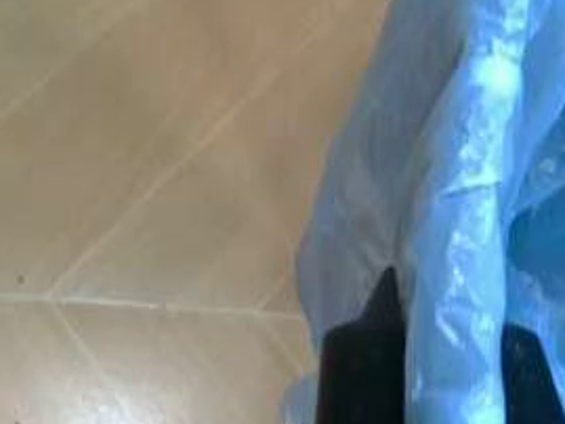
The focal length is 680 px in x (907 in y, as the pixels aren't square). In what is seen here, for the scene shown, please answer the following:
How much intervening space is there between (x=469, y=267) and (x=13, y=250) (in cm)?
63.1

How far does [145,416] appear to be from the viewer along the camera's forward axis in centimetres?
63.2

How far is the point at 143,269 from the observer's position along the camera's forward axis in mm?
675

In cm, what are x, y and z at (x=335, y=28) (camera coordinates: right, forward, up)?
(6.3, 78.6, 15.4)

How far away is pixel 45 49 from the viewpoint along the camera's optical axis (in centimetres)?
73.8

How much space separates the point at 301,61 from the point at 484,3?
65.8 cm

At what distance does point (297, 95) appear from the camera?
2.475ft

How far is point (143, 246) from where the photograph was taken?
0.683m

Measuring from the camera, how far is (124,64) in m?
0.743

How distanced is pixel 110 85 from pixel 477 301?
673 millimetres

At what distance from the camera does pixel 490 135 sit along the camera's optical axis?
110 millimetres

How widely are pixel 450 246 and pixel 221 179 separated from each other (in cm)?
61.7

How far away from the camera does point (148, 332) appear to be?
65.6 centimetres

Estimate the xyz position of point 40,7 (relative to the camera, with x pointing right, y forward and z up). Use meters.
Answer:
(-0.244, 0.752, 0.155)

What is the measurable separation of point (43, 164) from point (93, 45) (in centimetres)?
11.2

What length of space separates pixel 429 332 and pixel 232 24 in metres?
0.696

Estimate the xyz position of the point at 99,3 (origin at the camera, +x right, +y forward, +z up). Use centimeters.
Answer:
(-18.7, 76.1, 16.2)

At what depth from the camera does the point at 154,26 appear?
761 millimetres
